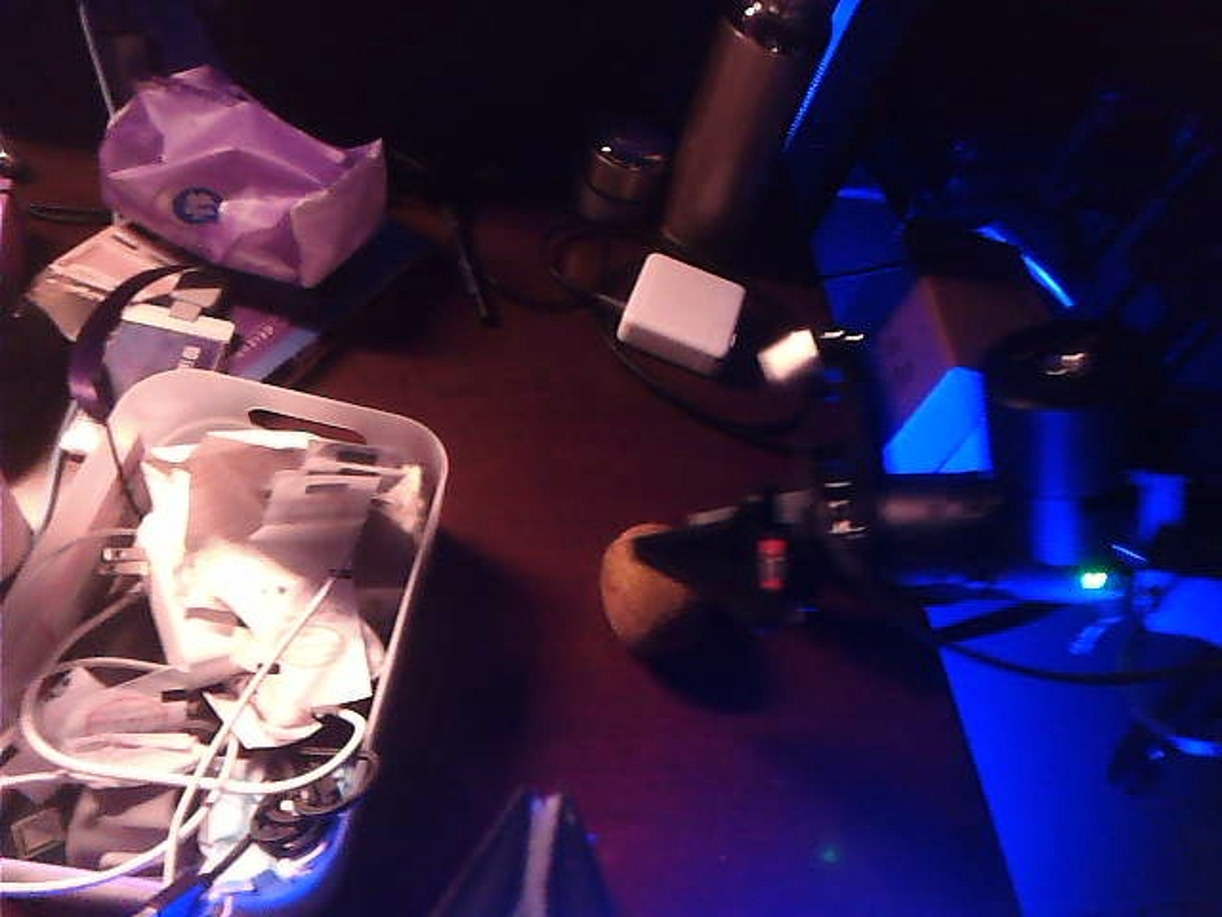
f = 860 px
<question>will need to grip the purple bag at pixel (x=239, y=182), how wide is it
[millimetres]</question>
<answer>About 94 mm across.</answer>
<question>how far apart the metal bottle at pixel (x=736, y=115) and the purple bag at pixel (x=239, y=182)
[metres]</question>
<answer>roughly 0.32 m</answer>
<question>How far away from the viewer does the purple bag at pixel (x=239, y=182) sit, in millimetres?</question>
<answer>I'd estimate 507 mm.</answer>
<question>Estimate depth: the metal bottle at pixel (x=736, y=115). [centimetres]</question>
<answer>Roughly 59 cm.</answer>
